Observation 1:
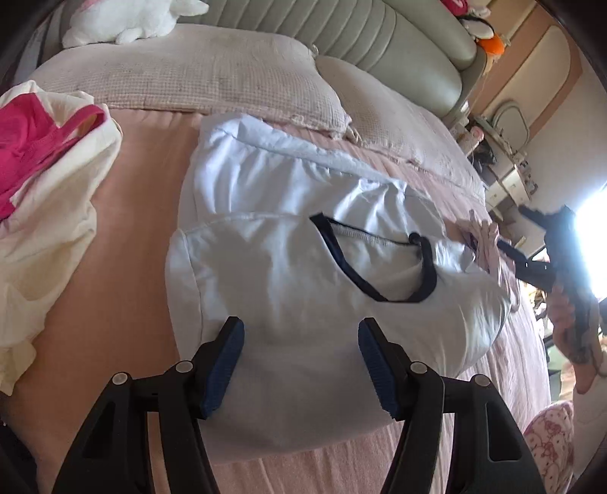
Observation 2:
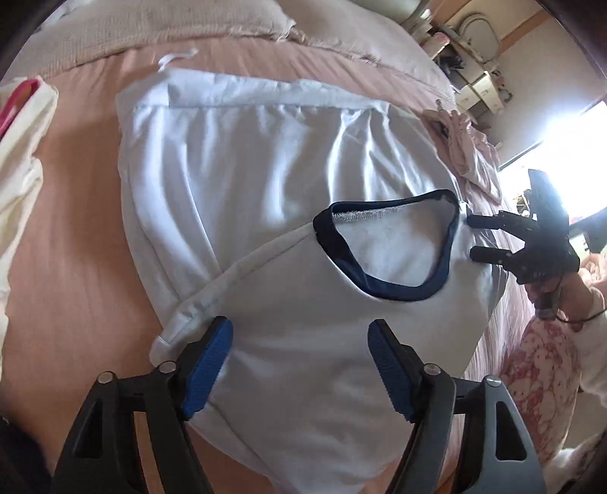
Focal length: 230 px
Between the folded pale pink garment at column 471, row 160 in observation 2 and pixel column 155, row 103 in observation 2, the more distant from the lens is the folded pale pink garment at column 471, row 160 in observation 2.
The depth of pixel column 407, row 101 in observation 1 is 0.611 m.
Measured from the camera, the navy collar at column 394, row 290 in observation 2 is 0.149 m away.
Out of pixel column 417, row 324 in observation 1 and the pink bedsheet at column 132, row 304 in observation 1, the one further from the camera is pixel column 417, row 324 in observation 1.
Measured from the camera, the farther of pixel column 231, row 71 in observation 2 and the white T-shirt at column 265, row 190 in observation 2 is pixel column 231, row 71 in observation 2.
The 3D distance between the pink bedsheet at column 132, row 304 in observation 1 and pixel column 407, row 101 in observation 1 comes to 0.896 m.
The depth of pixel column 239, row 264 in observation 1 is 0.147 m.
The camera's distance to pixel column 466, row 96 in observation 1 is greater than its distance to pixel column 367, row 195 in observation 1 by 0.383 m.
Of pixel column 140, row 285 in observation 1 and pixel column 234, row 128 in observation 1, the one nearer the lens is pixel column 140, row 285 in observation 1.
